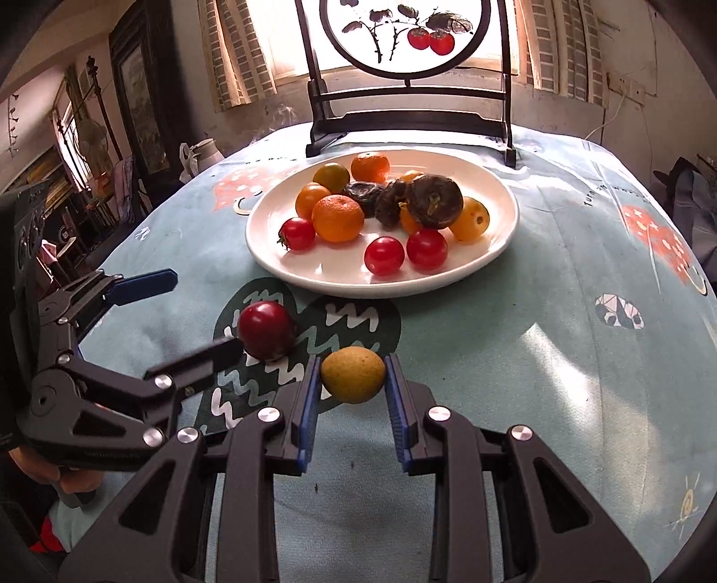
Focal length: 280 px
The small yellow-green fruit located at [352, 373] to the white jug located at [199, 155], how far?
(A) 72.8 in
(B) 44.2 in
(B) 44.2 in
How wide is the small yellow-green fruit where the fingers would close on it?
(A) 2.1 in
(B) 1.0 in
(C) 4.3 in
(B) 1.0 in
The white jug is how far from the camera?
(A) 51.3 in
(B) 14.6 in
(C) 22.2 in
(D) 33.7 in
(D) 33.7 in
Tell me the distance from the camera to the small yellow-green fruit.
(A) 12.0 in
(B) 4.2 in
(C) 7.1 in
(B) 4.2 in
